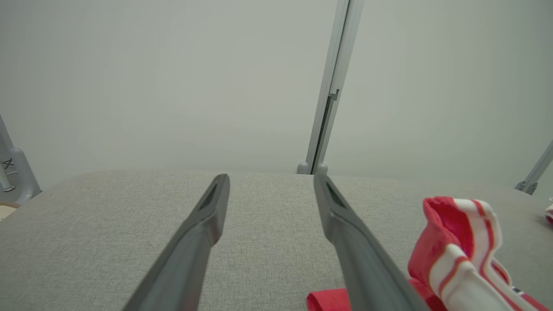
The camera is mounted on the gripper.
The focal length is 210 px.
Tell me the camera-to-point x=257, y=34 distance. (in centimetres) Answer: It's about 57.7 cm away.
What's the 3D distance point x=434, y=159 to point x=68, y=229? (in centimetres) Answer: Estimated: 106.4 cm.
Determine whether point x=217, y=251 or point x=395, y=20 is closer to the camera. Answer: The nearer one is point x=217, y=251.
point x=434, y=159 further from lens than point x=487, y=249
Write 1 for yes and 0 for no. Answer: 1
